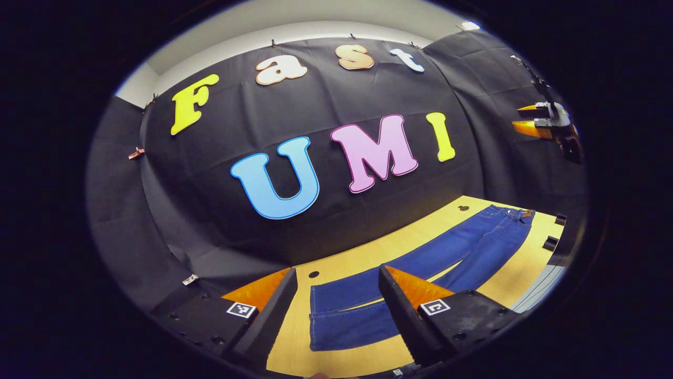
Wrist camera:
The jeans located at 420,263 is at a depth of 54.9cm.
Between the point at 234,141 and the point at 371,115, the one that lies farther from the camera is the point at 371,115.
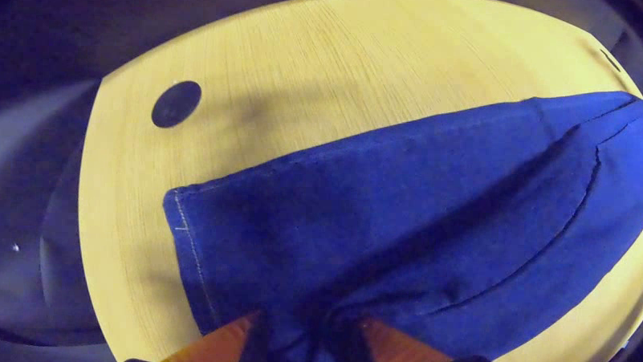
The point at 360,280 is at a depth of 12.7cm.
